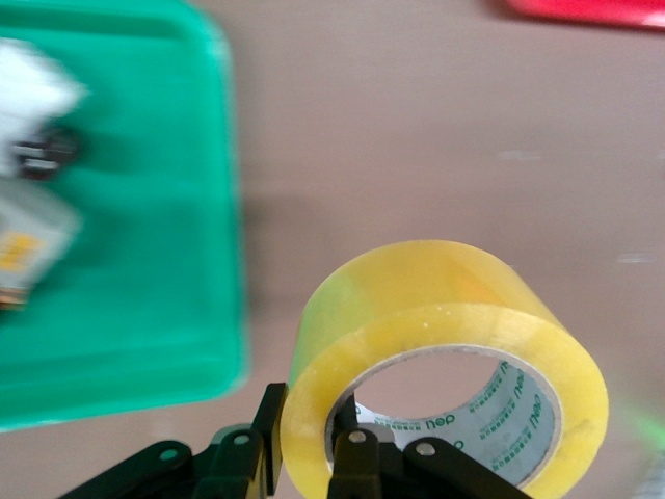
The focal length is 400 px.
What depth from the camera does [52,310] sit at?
33.6 centimetres

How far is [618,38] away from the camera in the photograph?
376 millimetres

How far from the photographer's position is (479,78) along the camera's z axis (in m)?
0.355

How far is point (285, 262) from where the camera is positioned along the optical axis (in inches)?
14.88

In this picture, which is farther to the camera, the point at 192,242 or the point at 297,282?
the point at 297,282

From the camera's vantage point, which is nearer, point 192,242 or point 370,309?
point 370,309

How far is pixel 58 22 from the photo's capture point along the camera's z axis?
0.829ft

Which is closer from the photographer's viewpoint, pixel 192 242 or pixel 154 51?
pixel 154 51

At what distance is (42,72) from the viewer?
243mm

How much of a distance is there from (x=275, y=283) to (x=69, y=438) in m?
0.258

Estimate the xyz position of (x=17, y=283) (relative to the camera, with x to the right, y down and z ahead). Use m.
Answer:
(-0.217, 0.020, 0.271)

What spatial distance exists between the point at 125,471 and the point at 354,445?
0.198ft

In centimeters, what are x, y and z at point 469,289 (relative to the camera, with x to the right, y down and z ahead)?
(4.0, 1.1, 12.0)

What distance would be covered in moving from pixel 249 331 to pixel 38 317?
178mm

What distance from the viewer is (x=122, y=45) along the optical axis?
272 millimetres

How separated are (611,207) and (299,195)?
1.207ft

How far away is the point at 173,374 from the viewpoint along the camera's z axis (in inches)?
15.01

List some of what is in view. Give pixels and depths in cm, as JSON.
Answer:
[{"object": "tape", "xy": [447, 312], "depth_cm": 11.4}]
